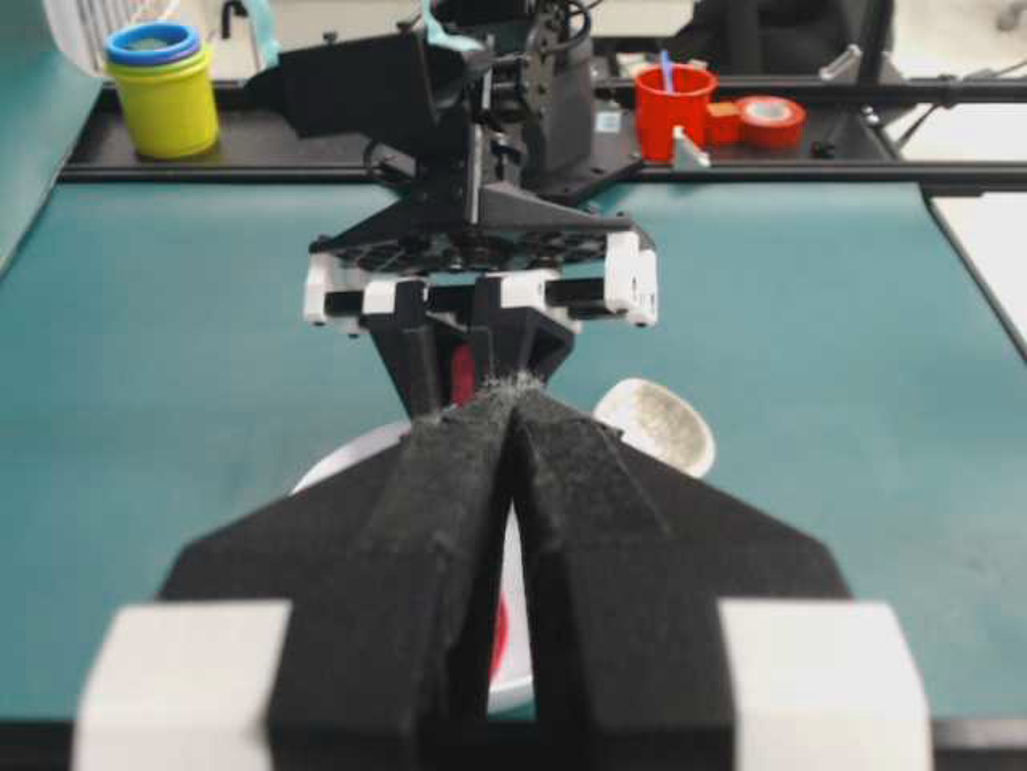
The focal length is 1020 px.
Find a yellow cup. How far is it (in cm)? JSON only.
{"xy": [159, 90], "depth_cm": 80.5}
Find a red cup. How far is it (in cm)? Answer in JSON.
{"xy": [673, 103], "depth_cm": 83.2}
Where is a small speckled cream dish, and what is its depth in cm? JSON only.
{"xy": [657, 420], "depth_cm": 54.4}
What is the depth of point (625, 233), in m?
0.357
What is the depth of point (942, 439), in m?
0.564
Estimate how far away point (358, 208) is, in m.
0.770
